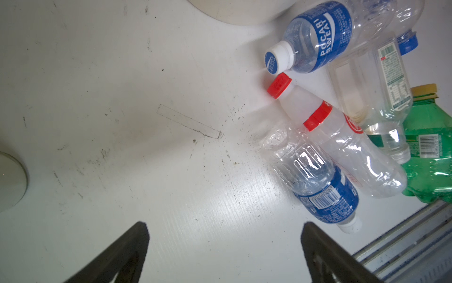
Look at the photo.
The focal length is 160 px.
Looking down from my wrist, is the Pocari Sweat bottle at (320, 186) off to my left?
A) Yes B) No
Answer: B
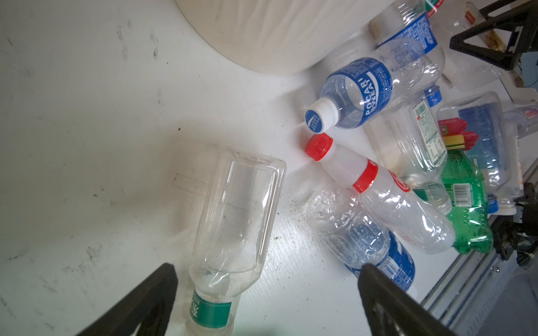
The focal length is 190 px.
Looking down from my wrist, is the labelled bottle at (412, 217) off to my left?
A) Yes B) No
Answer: B
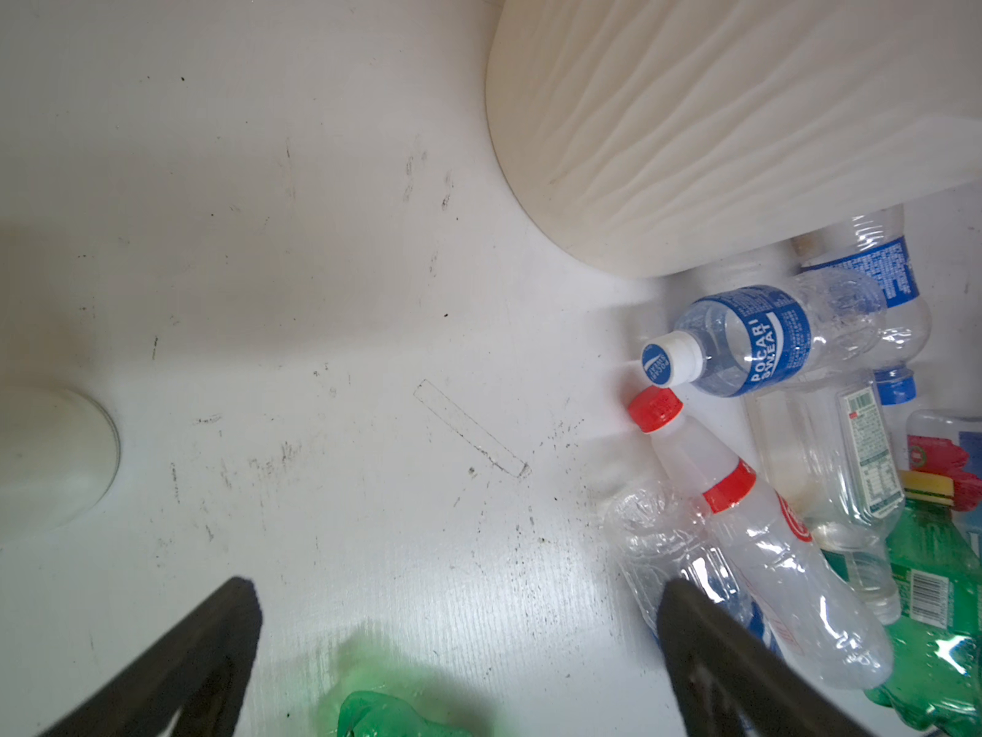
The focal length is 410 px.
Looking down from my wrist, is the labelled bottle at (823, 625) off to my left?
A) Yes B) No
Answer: B
